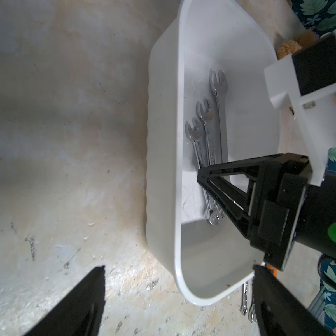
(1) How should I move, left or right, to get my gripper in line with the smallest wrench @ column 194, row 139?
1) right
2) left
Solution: 1) right
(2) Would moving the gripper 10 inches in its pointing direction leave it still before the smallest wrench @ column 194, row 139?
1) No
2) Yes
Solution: 1) No
